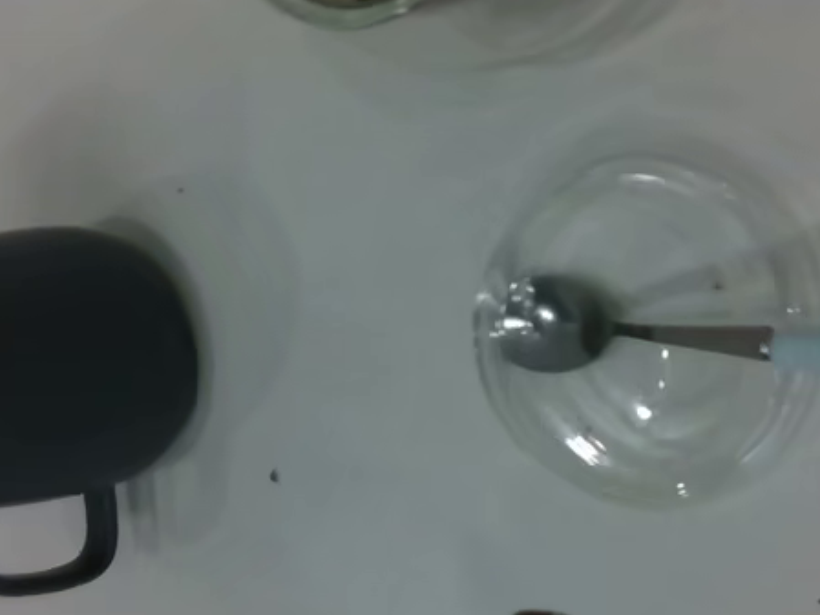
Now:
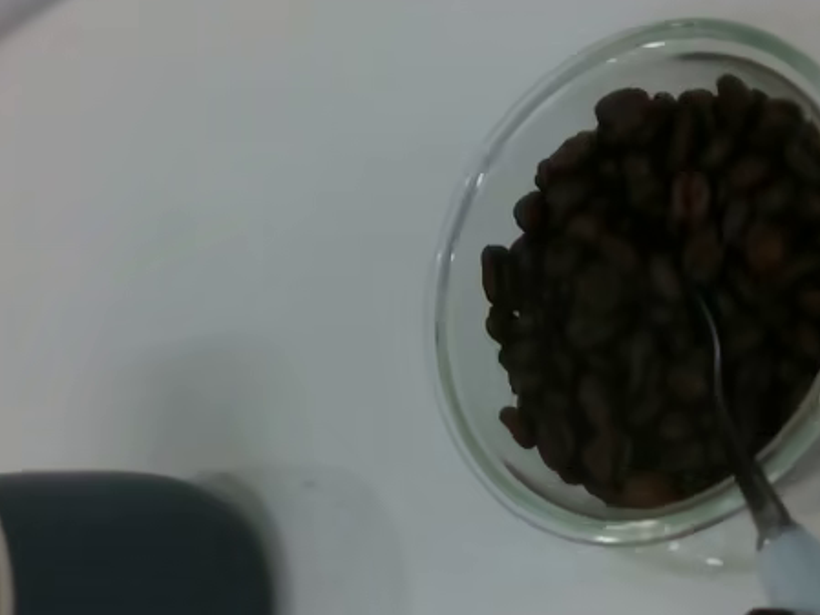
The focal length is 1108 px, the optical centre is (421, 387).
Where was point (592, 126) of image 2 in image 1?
out of view
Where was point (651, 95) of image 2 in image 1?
out of view
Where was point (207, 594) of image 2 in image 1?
[128, 305]
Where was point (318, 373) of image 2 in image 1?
[157, 88]
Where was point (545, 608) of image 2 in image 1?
[406, 190]
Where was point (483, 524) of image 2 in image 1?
[336, 148]
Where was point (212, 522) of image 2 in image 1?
[111, 250]
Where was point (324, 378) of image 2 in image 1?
[163, 90]
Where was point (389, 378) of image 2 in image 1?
[218, 62]
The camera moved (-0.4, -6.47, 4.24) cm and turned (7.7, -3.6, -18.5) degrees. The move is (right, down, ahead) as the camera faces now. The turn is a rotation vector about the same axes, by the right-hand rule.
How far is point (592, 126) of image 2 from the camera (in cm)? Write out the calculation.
Match in image 1: out of view, so can't triangulate
Depth by eye: about 20.3 cm
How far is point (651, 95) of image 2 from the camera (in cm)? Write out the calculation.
Match in image 1: out of view, so can't triangulate
Depth by eye: about 19.4 cm
